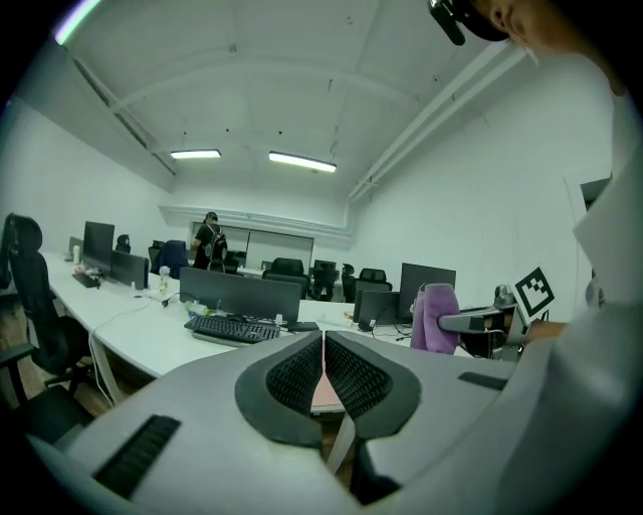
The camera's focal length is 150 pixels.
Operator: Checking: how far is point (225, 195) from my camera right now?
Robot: 321.3 centimetres.
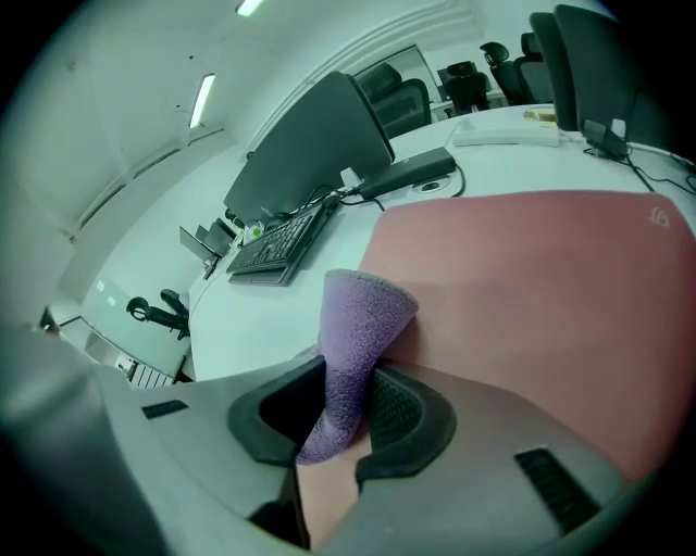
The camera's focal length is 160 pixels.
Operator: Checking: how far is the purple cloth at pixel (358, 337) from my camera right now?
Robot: 8.3 centimetres.
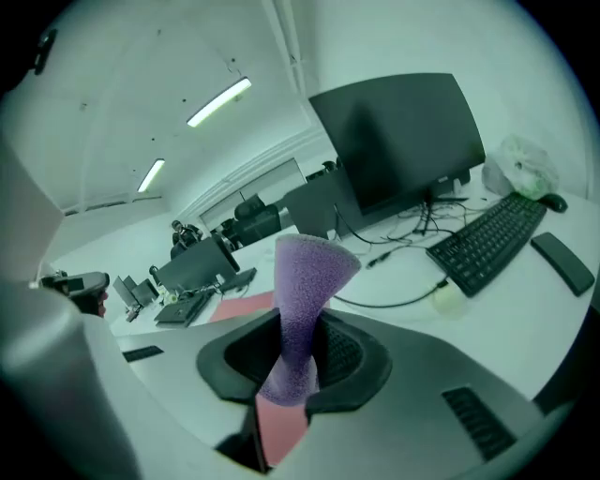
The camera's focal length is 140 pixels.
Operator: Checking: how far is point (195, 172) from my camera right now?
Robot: 303.6 centimetres.
